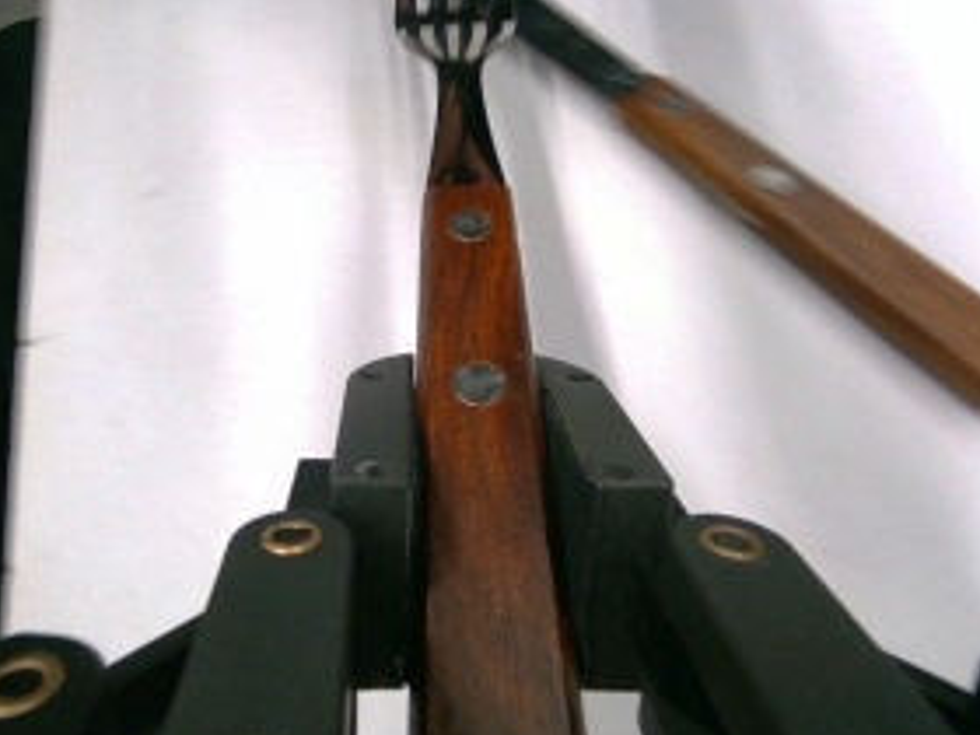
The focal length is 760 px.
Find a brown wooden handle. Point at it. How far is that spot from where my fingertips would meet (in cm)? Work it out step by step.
Where the fingertips would meet: pixel (451, 405), depth ≈ 11.2 cm
Brown wooden handle: pixel (967, 341), depth ≈ 14.3 cm
Forward = object depth - fingertip depth = 14.3 - 11.2 = 3.1 cm
Right of the fingertips ≈ 10.0 cm
Down from the fingertips ≈ -1.0 cm
Distance = √(forward² + right² + down²) = √(3.1² + 10.0² + (-1.0)²) = 10.5 cm
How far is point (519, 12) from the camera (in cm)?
19.1
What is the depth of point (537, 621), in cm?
7.3
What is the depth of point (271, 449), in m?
0.156
